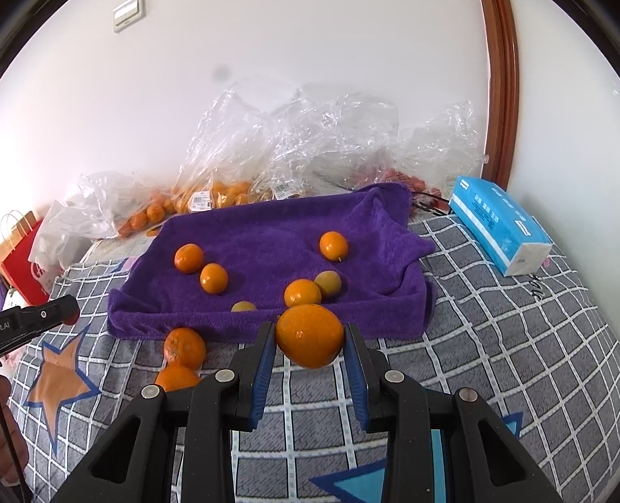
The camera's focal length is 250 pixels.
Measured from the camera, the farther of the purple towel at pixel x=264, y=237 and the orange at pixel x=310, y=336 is the purple towel.
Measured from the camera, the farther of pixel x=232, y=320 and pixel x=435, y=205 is pixel x=435, y=205.
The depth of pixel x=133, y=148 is 17.3 inches.
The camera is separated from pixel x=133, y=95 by 14.4 inches.
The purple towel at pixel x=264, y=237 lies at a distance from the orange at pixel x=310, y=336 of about 9.9 inches.
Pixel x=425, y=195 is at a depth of 14.7 inches.
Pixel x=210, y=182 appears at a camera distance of 16.0 inches.
